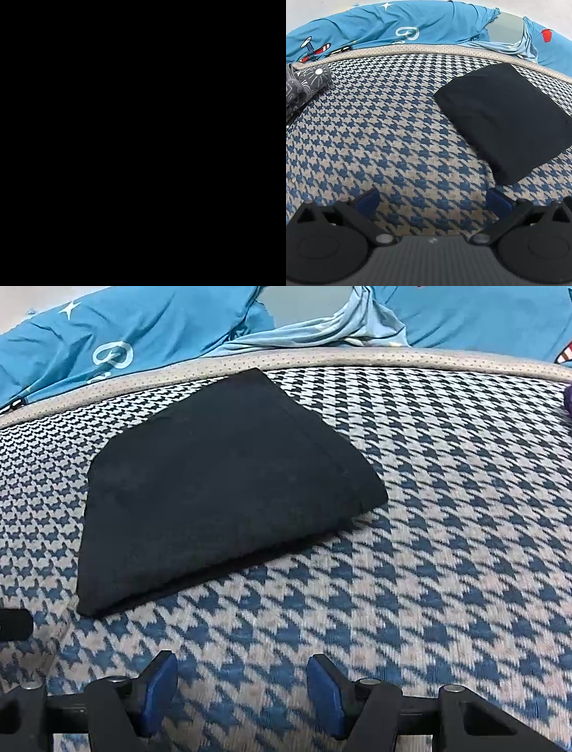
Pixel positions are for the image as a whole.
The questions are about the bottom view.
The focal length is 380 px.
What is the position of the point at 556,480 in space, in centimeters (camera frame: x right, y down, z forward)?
(23.2, -4.1, 27.6)

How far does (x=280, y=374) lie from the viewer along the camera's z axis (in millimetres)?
489

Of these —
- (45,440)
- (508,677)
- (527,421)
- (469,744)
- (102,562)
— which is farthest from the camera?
(45,440)

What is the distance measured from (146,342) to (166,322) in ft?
0.149

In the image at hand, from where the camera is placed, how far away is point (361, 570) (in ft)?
0.738

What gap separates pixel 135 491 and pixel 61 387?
0.446 m

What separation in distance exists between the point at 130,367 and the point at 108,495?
1.198 feet

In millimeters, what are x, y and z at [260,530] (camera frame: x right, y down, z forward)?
(-15, 6, 222)

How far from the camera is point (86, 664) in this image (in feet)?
0.617

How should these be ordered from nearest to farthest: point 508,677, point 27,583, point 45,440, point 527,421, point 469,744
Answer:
point 469,744 → point 508,677 → point 27,583 → point 527,421 → point 45,440

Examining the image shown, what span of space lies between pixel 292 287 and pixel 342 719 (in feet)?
1.827

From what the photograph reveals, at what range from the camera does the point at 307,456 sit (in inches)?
10.02

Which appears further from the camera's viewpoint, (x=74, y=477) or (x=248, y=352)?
(x=248, y=352)

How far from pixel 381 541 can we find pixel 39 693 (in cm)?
21.1

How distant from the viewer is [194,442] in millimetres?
296

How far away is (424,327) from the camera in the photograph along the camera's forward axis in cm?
48.8

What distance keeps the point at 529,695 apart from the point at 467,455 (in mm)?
216

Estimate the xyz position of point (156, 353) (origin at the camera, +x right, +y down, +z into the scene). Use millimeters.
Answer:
(-190, -260, 542)

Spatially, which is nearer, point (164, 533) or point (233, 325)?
point (164, 533)

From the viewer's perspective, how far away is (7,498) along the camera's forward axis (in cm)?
37.2

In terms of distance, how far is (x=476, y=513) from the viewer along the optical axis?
255 mm

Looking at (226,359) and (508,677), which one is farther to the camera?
(226,359)

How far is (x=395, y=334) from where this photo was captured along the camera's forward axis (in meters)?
0.491
